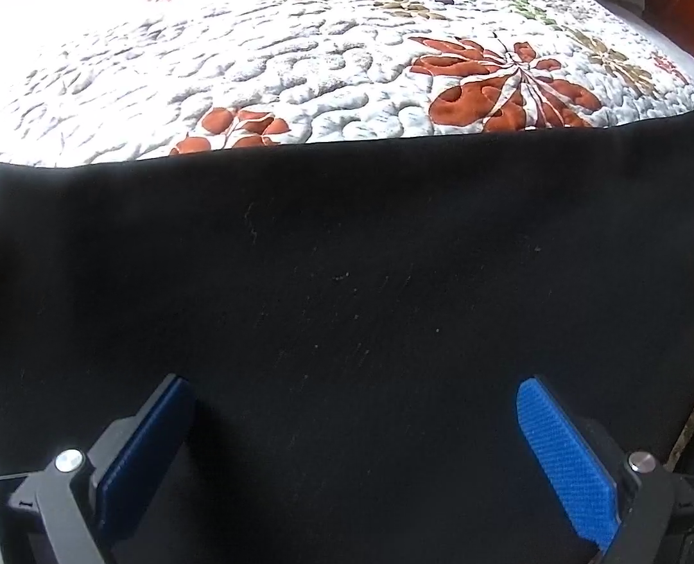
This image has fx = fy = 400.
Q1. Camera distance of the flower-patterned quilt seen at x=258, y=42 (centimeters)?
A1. 22.3 cm

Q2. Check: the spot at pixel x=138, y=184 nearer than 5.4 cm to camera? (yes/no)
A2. no

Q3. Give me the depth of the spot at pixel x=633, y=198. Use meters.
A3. 0.183 m

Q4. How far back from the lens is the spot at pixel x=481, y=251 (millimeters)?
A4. 148 mm

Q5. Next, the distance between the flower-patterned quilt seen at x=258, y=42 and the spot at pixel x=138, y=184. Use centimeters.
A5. 15.6 cm

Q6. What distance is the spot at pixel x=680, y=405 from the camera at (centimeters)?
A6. 11.2 cm

